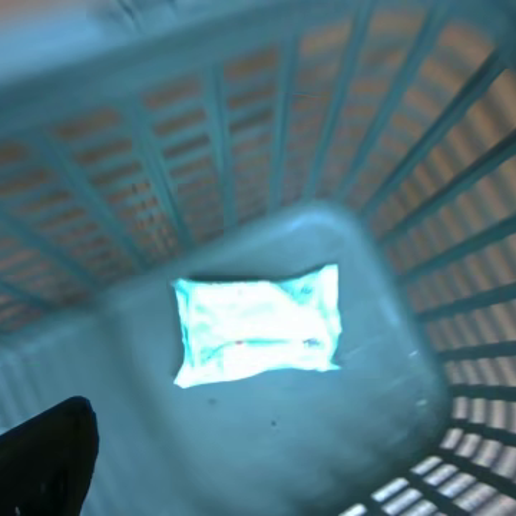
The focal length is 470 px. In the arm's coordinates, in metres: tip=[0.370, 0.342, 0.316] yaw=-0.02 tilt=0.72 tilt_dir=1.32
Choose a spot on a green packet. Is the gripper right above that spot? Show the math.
Green packet: at (260, 324)
Going straight down, the gripper lands at: (244, 388)
Error right in the image ~ 0.008 m
Error up in the image ~ 0.048 m
Image right, in the arm's axes = (cos(yaw), sin(yaw)) = (cos(-0.02), sin(-0.02)) = (1.000, -0.020)
Image up, in the arm's axes = (-sin(yaw), cos(yaw)) = (0.020, 1.000)
Move = error right * image right + error up * image up = 0.008 * (1.000, -0.020) + 0.048 * (0.020, 1.000) = (0.009, 0.048) m
New position = tip + move = (0.370, 0.342) + (0.009, 0.048) = (0.379, 0.390) m
Distance to move = sqrt(0.009**2 + 0.048**2) = 0.049 m
Lined up (within 0.02 m)? 0.049 >= 0.02, so no
